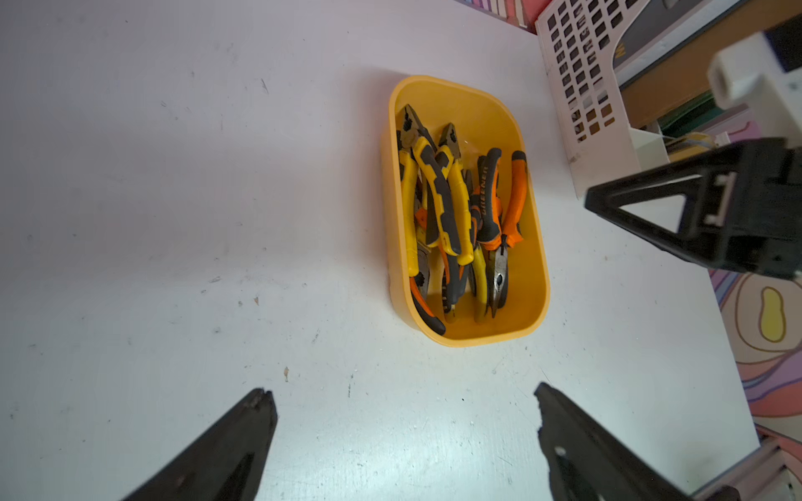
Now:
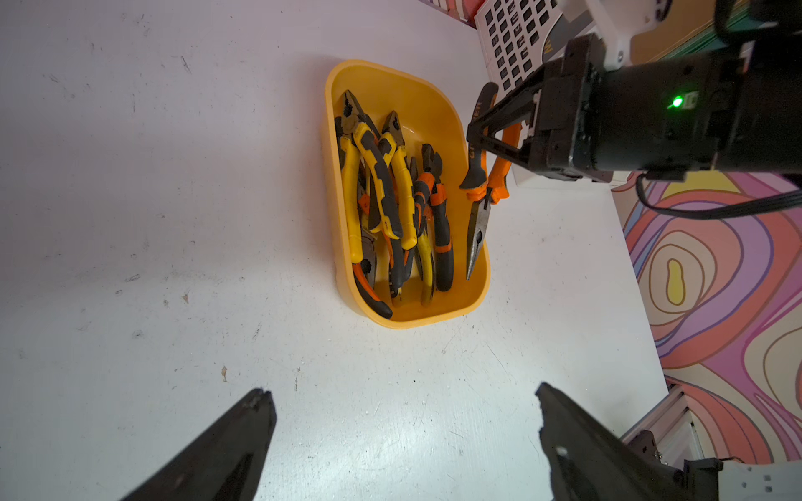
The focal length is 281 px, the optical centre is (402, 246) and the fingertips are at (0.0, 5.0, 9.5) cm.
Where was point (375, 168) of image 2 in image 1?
[434, 183]
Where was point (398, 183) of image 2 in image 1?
[454, 197]
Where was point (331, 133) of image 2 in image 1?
[393, 147]
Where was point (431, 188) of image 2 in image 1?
[487, 201]
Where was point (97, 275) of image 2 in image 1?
[187, 275]
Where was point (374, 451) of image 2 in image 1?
[420, 467]
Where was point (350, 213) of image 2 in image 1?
[407, 227]
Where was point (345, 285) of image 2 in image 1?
[400, 298]
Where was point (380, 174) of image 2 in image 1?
[439, 189]
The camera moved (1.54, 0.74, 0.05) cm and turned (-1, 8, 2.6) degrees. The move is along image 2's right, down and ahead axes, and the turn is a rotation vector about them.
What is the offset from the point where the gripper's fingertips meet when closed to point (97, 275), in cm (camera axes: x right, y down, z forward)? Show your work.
Same point in image 1: (187, 275)
Lens distortion: small
Corrected for the turn = (187, 275) rotated by (1, -8, -2.6) degrees = (119, 285)
Parallax in x = 119 - 97 = 22 px
Pixels from centre = 119 - 402 = -283 px
Depth = (focal length × move right - pixels from centre × move ahead) / parallax = (281 × 1.54 - (-283) × 0.05) / 22 = (432.74 - (-14.15)) / 22 = 446.89 / 22 = 20.3 cm
Right of the camera ≈ -22.2 cm
Down from the camera ≈ 2.0 cm
Offset = (right, down, depth) - fingertips = (-22.2, 2.0, 20.3) - (0.0, 5.0, 9.5) = (-22.2, -3.0, 10.8) cm
Is that point where the fingertips would close? no
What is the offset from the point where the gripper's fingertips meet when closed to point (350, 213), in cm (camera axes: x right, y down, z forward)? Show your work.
Same point in image 1: (407, 227)
Lens distortion: small
Corrected for the turn = (407, 227) rotated by (1, -8, -2.6) degrees = (367, 223)
Parallax in x = 367 - 350 = 17 px
Pixels from centre = 367 - 402 = -35 px
Depth = (focal length × move right - pixels from centre × move ahead) / parallax = (281 × 1.54 - (-35) × 0.05) / 17 = (432.74 - (-1.75)) / 17 = 434.49 / 17 = 25.6 cm
Right of the camera ≈ -4.8 cm
Down from the camera ≈ -2.8 cm
Offset = (right, down, depth) - fingertips = (-4.8, -2.8, 25.6) - (0.0, 5.0, 9.5) = (-4.8, -7.8, 16.1) cm
Is that point where the fingertips would close? no
